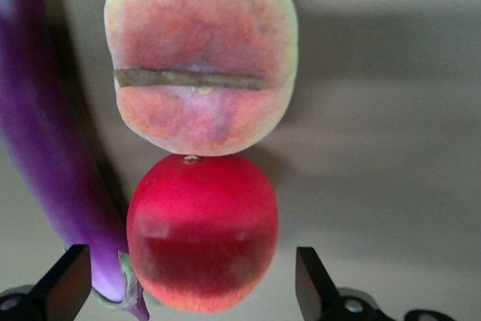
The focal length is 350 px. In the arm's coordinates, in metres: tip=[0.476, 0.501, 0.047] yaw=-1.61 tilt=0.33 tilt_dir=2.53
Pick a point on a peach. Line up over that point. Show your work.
Peach: at (200, 45)
Spot straight below the gripper: (196, 254)
Offset right in the picture ≈ 0.008 m
Offset up in the picture ≈ 0.099 m
Picture right, in the arm's axes = (cos(yaw), sin(yaw)) = (cos(-1.61), sin(-1.61)) = (-0.039, -0.999)
Picture up, in the arm's axes = (-sin(yaw), cos(yaw)) = (0.999, -0.039)
Move = offset right · picture right + offset up · picture up = 0.008 · (-0.039, -0.999) + 0.099 · (0.999, -0.039) = (0.099, -0.012) m
Target = tip + move = (0.476, 0.501) + (0.099, -0.012) = (0.575, 0.489) m
Length of the move = √(0.099² + (-0.012)²) = 0.100 m
Lined up to begin with (within 0.02 m)? 0.100 ≥ 0.02, so no
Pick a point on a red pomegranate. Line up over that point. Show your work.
Red pomegranate: at (201, 244)
Spot straight below the gripper: (196, 254)
Offset right in the picture ≈ 0.005 m
Offset up in the picture ≈ 0.017 m
Picture right, in the arm's axes = (cos(yaw), sin(yaw)) = (cos(-1.61), sin(-1.61)) = (-0.039, -0.999)
Picture up, in the arm's axes = (-sin(yaw), cos(yaw)) = (0.999, -0.039)
Move = offset right · picture right + offset up · picture up = 0.005 · (-0.039, -0.999) + 0.017 · (0.999, -0.039) = (0.017, -0.006) m
Target = tip + move = (0.476, 0.501) + (0.017, -0.006) = (0.493, 0.495) m
Length of the move = √(0.017² + (-0.006)²) = 0.018 m
Lined up to begin with (within 0.02 m)? 0.018 < 0.02, so yes
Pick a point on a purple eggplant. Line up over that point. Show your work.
Purple eggplant: at (23, 109)
Spot straight below the gripper: (196, 254)
Offset right in the picture ≈ -0.091 m
Offset up in the picture ≈ 0.063 m
Picture right, in the arm's axes = (cos(yaw), sin(yaw)) = (cos(-1.61), sin(-1.61)) = (-0.039, -0.999)
Picture up, in the arm's axes = (-sin(yaw), cos(yaw)) = (0.999, -0.039)
Move = offset right · picture right + offset up · picture up = -0.091 · (-0.039, -0.999) + 0.063 · (0.999, -0.039) = (0.066, 0.088) m
Target = tip + move = (0.476, 0.501) + (0.066, 0.088) = (0.542, 0.589) m
Length of the move = √(0.066² + 0.088²) = 0.110 m
Lined up to begin with (within 0.02 m)? 0.110 ≥ 0.02, so no
